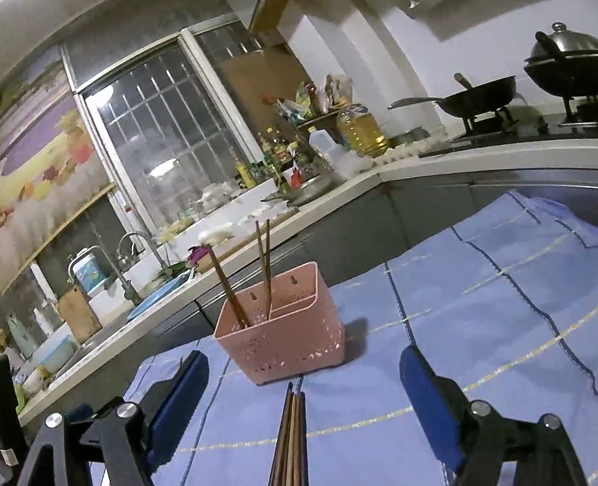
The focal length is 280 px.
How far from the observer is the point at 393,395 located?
0.858 ft

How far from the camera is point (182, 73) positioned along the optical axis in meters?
1.412

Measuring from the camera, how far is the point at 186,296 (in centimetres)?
78.7

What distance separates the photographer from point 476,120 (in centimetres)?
72.4

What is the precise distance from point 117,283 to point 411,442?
4.593 feet

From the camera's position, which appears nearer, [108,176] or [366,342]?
[366,342]

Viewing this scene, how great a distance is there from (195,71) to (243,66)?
285 millimetres

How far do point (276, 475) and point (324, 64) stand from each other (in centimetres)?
155.3

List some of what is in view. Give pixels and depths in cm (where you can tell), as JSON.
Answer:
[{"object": "lidded pot", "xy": [573, 68]}, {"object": "pink perforated basket", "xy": [287, 337], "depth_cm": 34.5}, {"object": "wok", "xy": [479, 100], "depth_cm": 60.5}]

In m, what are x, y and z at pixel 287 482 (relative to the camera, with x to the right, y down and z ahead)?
(-0.013, 0.243, 0.211)

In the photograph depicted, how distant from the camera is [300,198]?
1056 millimetres

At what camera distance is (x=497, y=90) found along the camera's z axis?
0.561 meters

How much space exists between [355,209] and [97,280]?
124.5 cm

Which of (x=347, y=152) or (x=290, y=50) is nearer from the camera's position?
(x=347, y=152)

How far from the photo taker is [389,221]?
98.9 centimetres

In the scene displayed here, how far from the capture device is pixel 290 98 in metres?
1.454

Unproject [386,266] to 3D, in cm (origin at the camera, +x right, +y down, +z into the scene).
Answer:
(17.6, 4.5, 54.8)

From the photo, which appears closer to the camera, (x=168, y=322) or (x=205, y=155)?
(x=168, y=322)
